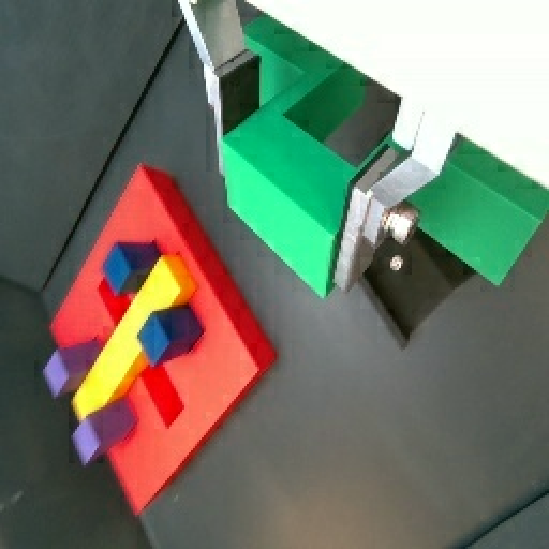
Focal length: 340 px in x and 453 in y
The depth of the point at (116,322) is 42.4cm.
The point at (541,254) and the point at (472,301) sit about 6.1cm from each other.
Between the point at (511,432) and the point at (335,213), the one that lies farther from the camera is the point at (511,432).
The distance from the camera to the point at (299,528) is 38.7cm.
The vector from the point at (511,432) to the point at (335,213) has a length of 28.7cm.
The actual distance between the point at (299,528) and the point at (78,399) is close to 29.1cm.
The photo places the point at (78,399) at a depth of 41.1cm.
